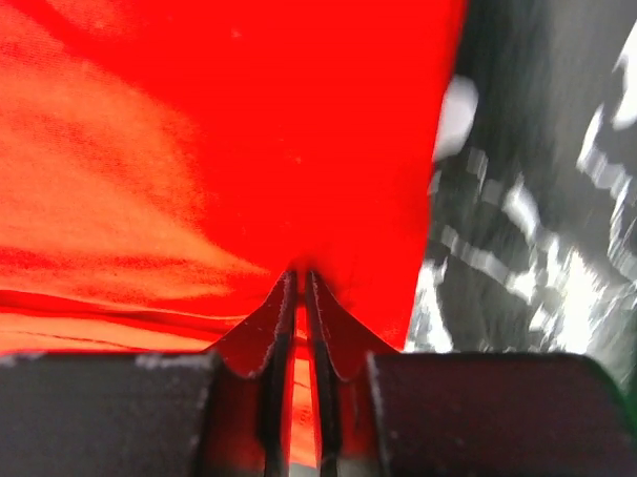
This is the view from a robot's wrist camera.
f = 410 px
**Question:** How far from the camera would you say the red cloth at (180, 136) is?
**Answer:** Depth: 11.5 cm.

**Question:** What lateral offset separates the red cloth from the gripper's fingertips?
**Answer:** 3.3 cm left, more or less.

